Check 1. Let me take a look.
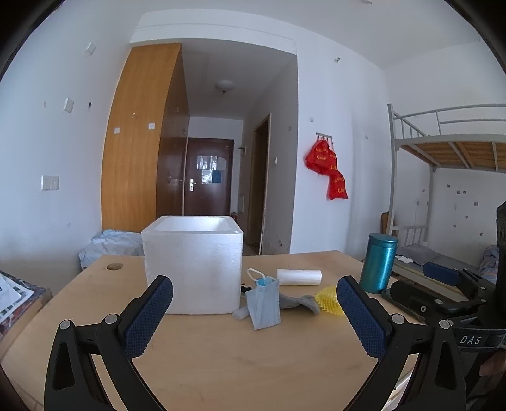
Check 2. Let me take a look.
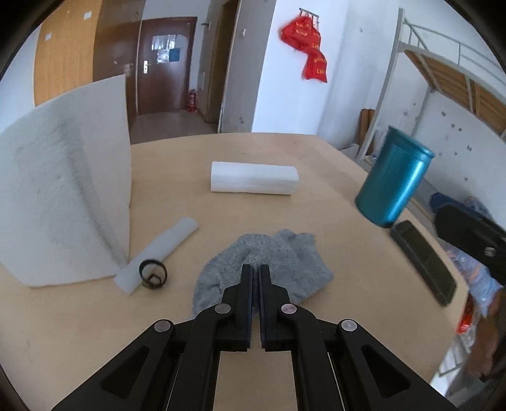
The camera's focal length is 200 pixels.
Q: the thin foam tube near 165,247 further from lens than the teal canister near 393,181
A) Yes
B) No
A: B
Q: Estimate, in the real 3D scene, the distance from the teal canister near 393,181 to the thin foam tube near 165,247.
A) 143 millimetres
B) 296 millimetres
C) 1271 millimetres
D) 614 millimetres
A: B
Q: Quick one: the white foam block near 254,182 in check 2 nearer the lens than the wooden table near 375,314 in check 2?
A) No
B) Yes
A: A
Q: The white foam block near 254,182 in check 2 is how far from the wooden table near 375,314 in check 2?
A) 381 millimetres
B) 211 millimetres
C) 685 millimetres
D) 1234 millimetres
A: B
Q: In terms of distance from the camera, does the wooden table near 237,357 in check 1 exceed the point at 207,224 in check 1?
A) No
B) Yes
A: A
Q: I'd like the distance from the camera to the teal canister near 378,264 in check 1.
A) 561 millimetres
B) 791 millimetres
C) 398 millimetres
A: C
